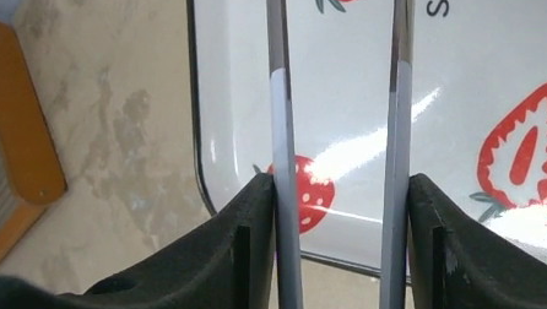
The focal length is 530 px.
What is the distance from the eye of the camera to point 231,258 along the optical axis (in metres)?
0.09

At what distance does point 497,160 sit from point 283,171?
12.0 cm

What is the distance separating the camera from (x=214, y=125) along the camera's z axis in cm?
33.4

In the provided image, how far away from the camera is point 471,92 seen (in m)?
0.22

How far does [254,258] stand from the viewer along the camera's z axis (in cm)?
10.1

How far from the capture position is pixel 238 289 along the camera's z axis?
0.09 metres

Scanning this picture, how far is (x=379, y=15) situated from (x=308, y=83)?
0.06 m

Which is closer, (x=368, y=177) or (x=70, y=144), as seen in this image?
(x=368, y=177)

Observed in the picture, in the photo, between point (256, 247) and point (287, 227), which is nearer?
point (256, 247)

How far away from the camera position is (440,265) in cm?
8.6

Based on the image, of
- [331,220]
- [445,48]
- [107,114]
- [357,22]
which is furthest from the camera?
[107,114]

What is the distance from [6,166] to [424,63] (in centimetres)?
39.7

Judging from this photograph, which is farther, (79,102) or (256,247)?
(79,102)

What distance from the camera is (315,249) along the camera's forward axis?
0.29 metres

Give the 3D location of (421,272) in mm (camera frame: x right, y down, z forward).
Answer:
(31, 25, 109)

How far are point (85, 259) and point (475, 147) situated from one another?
0.39m

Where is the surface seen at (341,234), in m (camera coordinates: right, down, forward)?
(0.036, 0.042, 0.279)

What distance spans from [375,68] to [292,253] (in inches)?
5.65

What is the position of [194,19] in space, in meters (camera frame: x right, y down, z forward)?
(-0.047, -0.082, 0.326)

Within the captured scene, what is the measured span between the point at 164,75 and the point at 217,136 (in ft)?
0.25

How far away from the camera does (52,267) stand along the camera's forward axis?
55.4 cm

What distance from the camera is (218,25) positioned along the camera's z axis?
0.32 metres

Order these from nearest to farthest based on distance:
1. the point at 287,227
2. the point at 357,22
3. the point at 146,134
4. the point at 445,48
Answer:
1. the point at 287,227
2. the point at 445,48
3. the point at 357,22
4. the point at 146,134
